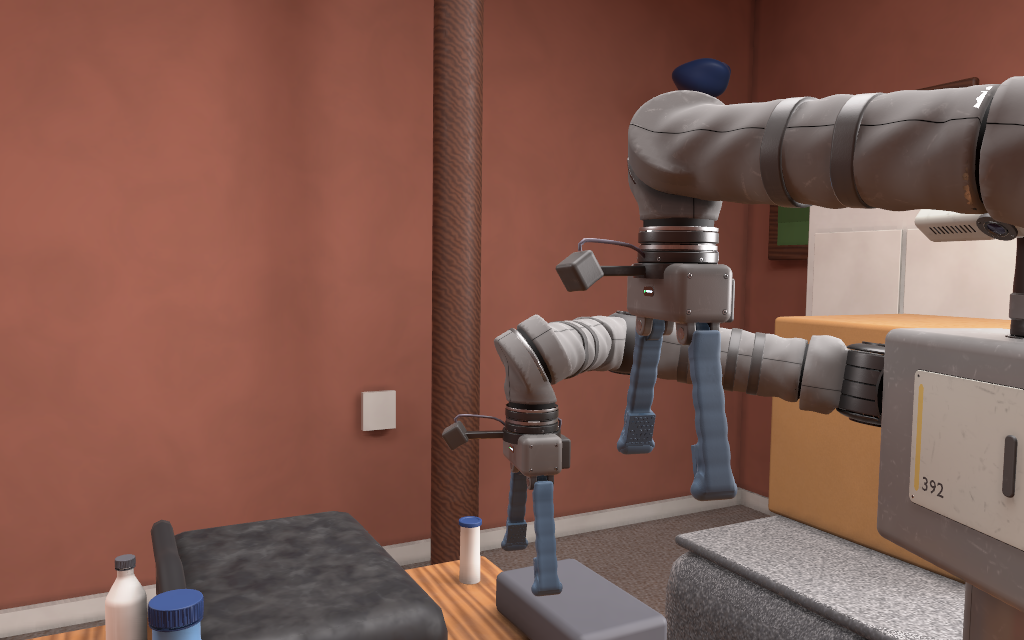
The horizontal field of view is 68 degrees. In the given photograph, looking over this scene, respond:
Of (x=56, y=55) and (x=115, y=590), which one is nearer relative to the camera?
(x=115, y=590)

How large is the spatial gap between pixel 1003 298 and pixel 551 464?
2.46 metres

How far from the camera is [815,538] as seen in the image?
208.7cm

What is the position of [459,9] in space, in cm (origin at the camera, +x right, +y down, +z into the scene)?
(-18.2, -107.9, 262.3)

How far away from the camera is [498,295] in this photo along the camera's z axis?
3677 millimetres

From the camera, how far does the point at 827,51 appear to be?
389.8cm

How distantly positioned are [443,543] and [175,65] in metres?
2.11

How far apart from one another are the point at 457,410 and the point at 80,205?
1.61m

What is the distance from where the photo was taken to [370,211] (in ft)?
11.00

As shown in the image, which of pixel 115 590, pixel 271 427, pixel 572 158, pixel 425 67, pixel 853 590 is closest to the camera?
pixel 115 590

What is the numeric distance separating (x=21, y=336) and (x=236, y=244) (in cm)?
83.2

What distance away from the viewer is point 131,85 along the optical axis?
2883 millimetres

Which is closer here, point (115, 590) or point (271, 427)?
point (115, 590)

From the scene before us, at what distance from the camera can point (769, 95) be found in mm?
4245

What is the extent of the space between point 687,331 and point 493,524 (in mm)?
3342

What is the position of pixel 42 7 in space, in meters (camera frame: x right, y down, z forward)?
(-1.701, -1.132, 2.735)

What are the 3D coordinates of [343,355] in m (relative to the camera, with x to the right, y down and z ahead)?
(-0.745, 0.157, 3.337)

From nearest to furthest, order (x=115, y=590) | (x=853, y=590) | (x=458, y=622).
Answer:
1. (x=115, y=590)
2. (x=458, y=622)
3. (x=853, y=590)

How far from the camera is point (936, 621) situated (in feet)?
5.24

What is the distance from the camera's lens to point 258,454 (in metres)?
3.19

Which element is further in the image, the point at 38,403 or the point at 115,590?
the point at 38,403

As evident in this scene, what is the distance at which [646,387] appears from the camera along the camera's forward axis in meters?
0.67

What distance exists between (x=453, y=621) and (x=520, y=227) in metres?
2.53
